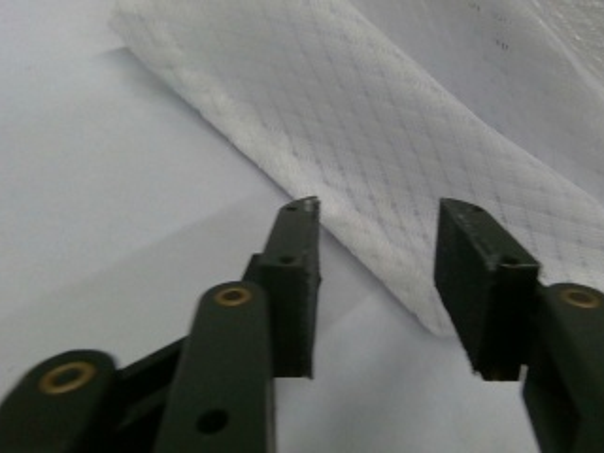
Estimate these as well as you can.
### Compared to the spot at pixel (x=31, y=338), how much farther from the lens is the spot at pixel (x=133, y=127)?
That's about 28 millimetres.

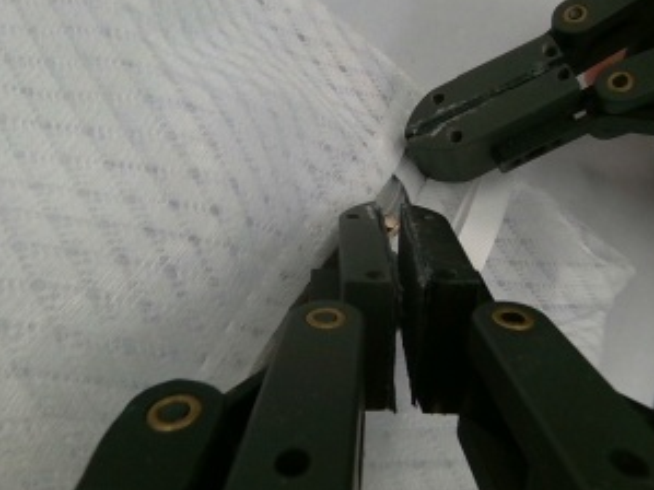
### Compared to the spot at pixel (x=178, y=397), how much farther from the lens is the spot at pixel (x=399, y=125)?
That's about 74 millimetres.

